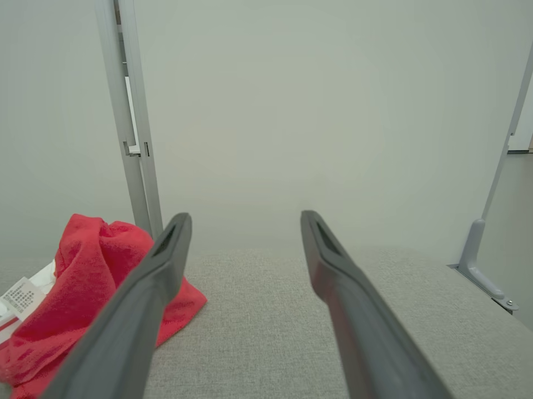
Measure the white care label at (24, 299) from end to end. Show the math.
Real span ≈ 2.8 cm
Edges: (12, 286), (34, 310)
Apparent span = sqrt((34 - 12)^2 + (310 - 286)^2) = 33 px
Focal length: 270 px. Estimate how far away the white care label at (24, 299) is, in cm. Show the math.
Distance = focal length * real span / apparent span = 270 * 2.8 / 33 = 22.9 cm
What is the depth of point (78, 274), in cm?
22.8
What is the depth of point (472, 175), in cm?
74.6
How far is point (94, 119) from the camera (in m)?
0.648
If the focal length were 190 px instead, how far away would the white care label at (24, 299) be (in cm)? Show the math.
Distance = focal length * real span / apparent span = 190 * 2.8 / 33 = 16.1 cm
